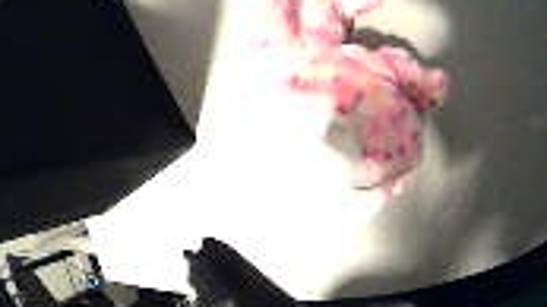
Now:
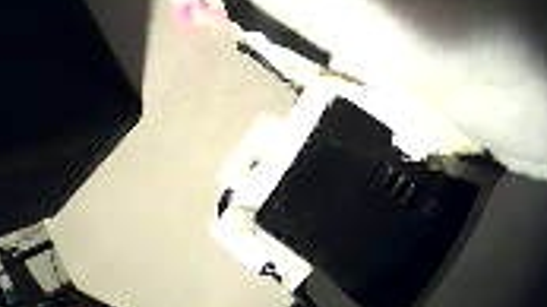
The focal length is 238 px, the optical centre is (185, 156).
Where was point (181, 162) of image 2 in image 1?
[215, 172]
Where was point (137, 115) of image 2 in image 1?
[190, 142]
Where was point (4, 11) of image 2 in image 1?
[122, 78]
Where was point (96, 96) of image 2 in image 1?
[174, 134]
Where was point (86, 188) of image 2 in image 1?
[142, 191]
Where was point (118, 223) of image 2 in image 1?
[165, 213]
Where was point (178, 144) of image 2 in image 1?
[214, 162]
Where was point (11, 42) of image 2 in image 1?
[131, 100]
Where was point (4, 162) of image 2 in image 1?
[136, 162]
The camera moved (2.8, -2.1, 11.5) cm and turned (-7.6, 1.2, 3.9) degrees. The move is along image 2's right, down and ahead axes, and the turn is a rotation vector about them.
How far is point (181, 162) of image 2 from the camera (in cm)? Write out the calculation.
Match in image 1: (215, 172)
Lens distortion: small
Corrected for the turn = (215, 172) rotated by (7.6, -1.2, -3.9) degrees = (210, 139)
Parallax in x = 210 - 181 = 29 px
Pixels from centre = 210 - 185 = 25 px
Depth = (focal length * move right - pixels from centre * move ahead) / parallax = (238 * 2.8 - 25 * 11.5) / 29 = (666.4 - 287.5) / 29 = 378.9 / 29 = 13.1 cm
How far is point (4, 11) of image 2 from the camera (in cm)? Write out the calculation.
Match in image 1: (122, 78)
Lens distortion: too large to triangulate
Depth by eye: about 10.0 cm
